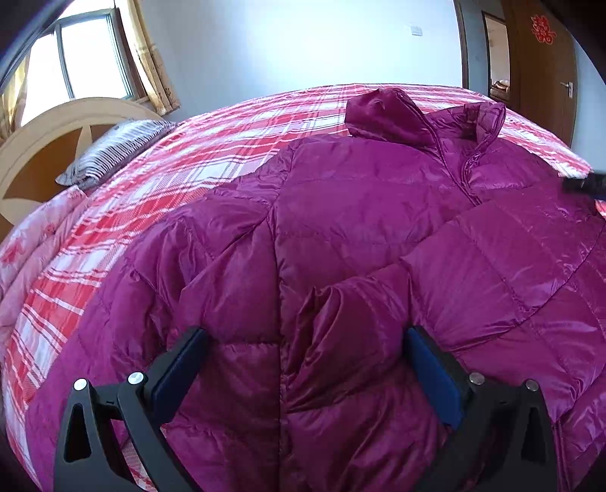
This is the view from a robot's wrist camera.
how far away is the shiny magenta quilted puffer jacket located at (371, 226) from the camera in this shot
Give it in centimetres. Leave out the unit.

13.0

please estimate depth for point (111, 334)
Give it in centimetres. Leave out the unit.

10.8

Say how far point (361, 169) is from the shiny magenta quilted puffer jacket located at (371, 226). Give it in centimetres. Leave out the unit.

6.6

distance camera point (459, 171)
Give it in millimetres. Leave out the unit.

177

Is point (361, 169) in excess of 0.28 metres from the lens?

no

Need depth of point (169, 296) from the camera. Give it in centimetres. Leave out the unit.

12.1

